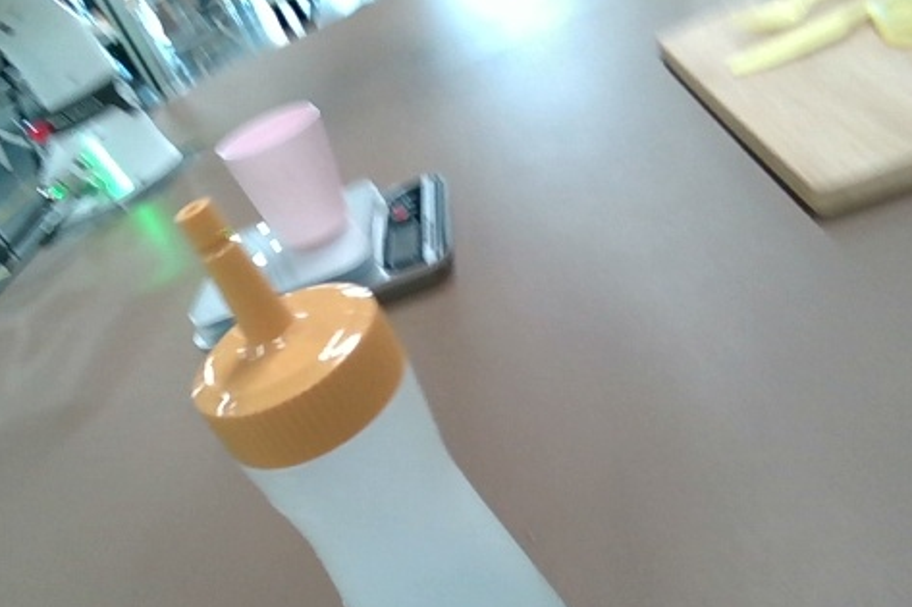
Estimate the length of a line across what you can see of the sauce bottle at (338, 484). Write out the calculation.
Real span ≈ 4.6 cm
Edge pixels: (286, 517), (434, 426)
Apparent span = sqrt((434 - 286)^2 + (517 - 426)^2) = 174 px
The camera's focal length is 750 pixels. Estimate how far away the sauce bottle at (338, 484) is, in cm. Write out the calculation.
Distance = focal length * real span / apparent span = 750 * 4.6 / 174 = 19.8 cm
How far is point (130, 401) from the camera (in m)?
0.564
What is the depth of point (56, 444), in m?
0.562
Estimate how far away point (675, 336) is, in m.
0.368
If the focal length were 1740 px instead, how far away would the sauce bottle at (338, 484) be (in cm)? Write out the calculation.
Distance = focal length * real span / apparent span = 1740 * 4.6 / 174 = 46.0 cm
